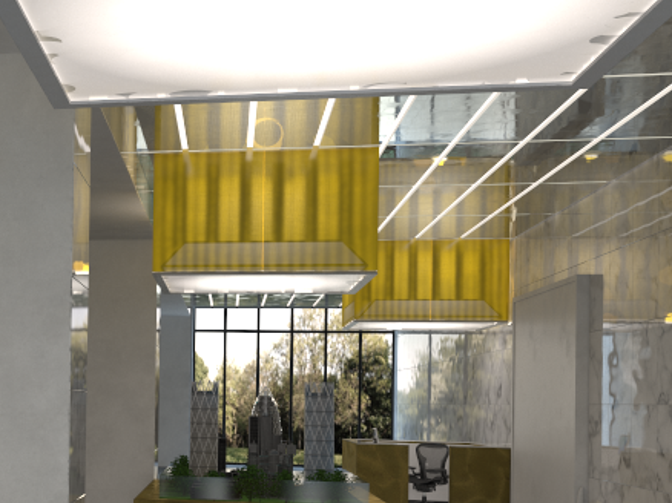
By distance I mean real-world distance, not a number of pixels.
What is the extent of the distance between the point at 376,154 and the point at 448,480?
40.4ft

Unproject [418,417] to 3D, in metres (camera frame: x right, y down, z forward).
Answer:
(2.46, 5.27, 44.50)

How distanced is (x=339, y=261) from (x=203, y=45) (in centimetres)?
1248

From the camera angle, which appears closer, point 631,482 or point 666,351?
point 666,351

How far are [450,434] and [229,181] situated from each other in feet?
65.7

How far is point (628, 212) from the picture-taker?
2259cm

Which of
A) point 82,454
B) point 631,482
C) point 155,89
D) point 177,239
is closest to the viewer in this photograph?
point 155,89

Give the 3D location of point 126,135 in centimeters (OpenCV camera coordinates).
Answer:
(-261, -156, 1755)

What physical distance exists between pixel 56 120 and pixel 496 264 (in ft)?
65.6

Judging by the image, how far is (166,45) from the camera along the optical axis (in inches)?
281

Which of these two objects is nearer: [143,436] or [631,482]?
[631,482]

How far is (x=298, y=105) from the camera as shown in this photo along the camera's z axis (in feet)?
55.3

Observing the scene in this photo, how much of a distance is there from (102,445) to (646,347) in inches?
366

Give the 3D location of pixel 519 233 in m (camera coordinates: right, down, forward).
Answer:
(3.51, -0.30, 30.00)

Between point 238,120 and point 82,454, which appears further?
point 238,120

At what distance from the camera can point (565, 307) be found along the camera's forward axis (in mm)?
25382

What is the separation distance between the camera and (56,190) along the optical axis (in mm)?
11557

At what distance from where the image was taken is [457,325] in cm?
3226

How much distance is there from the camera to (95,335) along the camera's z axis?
82.2 ft

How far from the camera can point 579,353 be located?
24.5 metres

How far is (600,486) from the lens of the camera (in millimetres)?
23481

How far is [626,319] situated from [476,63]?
1504cm

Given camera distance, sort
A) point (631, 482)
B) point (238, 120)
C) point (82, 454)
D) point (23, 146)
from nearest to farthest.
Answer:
1. point (23, 146)
2. point (82, 454)
3. point (238, 120)
4. point (631, 482)
